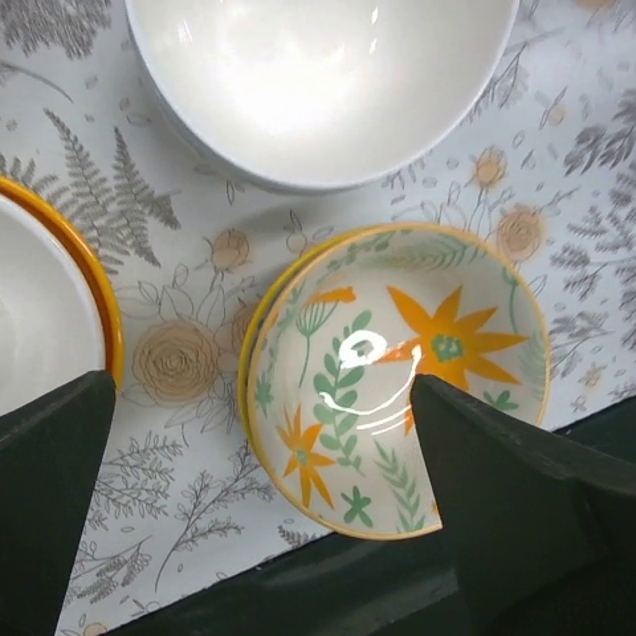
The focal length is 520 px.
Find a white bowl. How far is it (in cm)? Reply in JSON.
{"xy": [319, 96], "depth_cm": 20.3}
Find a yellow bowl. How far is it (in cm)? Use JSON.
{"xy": [28, 199], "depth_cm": 17.0}
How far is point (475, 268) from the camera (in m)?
0.20
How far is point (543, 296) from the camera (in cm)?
27.9
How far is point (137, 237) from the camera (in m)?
0.23
